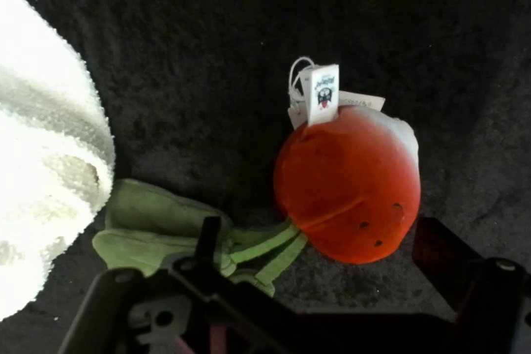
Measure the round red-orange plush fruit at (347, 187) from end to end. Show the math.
Real size ≈ 7.8 cm
Opposite edges: (347, 106), (347, 262)
Size in the image = 262 - 106 = 156 px
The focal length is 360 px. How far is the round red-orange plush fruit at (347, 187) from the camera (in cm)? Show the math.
Distance from the camera = focal length · real size / size in the image = 360 · 7.8 / 156 = 18.0 cm
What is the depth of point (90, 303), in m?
0.095
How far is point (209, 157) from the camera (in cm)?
22.6
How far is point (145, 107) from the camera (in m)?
0.214
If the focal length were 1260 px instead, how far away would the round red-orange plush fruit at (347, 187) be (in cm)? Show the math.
Distance from the camera = focal length · real size / size in the image = 1260 · 7.8 / 156 = 63.0 cm
